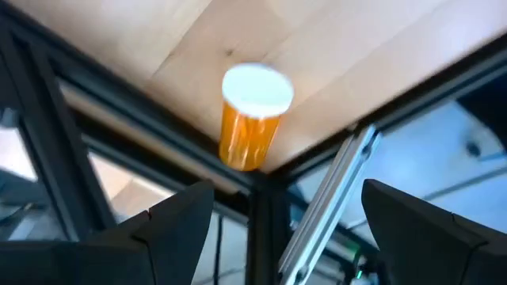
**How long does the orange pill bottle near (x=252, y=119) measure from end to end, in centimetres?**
I make the orange pill bottle near (x=252, y=119) about 8.5 cm.

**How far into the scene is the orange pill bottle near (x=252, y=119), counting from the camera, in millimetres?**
I'd estimate 172 mm.

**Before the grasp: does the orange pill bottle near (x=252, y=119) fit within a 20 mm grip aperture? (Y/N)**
N

